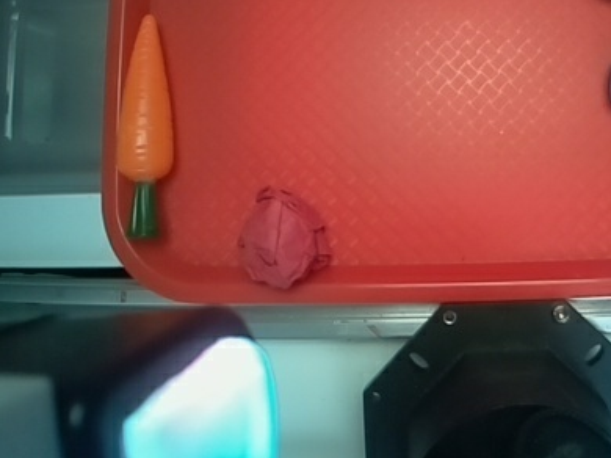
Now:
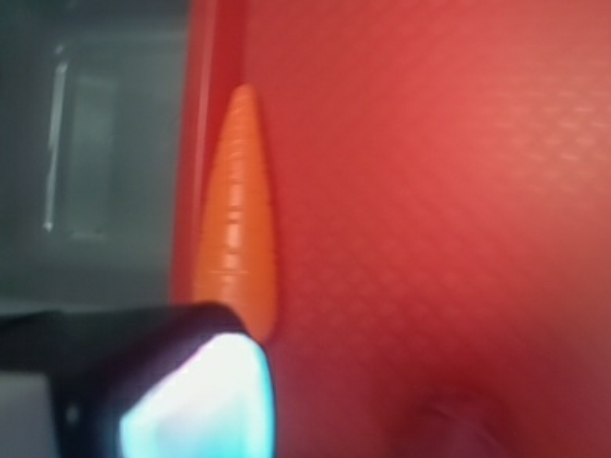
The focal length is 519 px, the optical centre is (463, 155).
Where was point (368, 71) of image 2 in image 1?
[236, 6]
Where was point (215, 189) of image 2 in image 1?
[131, 87]
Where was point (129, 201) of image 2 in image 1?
[70, 103]
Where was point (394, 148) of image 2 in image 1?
[253, 56]
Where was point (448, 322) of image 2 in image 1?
[291, 168]
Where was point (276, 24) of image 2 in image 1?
out of view
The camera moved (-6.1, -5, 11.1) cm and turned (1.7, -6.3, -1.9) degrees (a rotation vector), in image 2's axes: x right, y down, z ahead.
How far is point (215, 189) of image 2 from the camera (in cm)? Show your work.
In image 1: (131, 87)
Lens distortion: too large to triangulate
Estimated depth ≈ 20.4 cm
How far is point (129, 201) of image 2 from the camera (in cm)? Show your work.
In image 1: (70, 103)
Lens distortion: too large to triangulate
Estimated depth ≈ 22.0 cm
